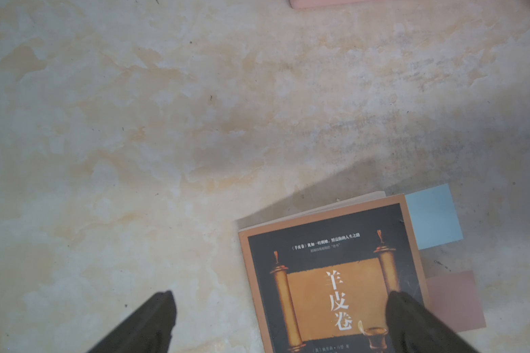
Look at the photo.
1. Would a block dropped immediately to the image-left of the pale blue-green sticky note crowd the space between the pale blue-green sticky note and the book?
yes
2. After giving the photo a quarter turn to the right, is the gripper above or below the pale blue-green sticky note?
above
